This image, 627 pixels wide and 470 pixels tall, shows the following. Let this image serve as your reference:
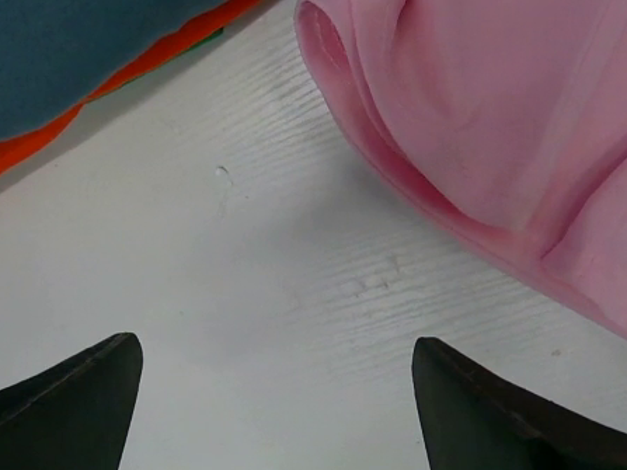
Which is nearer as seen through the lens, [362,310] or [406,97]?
[406,97]

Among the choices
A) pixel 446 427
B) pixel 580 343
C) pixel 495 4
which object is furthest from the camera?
pixel 580 343

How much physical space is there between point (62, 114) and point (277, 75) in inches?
3.17

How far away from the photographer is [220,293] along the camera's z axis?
0.827 ft

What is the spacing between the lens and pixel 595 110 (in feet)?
0.649

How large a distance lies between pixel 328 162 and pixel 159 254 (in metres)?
0.091

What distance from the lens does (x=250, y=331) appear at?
0.835 feet

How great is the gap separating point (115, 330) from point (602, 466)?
25.0 cm

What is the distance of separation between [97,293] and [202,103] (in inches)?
4.35

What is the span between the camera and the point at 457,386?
0.361ft

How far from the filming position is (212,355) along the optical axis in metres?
0.263

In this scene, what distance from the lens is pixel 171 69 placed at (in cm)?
22.7

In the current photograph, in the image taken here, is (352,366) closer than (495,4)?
No

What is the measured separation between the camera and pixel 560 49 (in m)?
0.195

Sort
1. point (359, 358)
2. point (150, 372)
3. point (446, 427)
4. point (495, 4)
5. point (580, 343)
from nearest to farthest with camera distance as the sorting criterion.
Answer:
point (446, 427) < point (495, 4) < point (580, 343) < point (359, 358) < point (150, 372)

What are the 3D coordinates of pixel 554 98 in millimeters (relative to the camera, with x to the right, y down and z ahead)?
(85, -47, 199)

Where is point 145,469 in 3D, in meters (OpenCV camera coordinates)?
(-0.095, 0.132, 0.295)

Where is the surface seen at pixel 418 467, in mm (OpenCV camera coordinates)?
(51, 112, 256)

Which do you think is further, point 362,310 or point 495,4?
point 362,310

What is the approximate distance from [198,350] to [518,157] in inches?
6.56

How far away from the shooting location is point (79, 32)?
6.52 inches

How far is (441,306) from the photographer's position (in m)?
0.231

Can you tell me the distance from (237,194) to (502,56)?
0.376ft
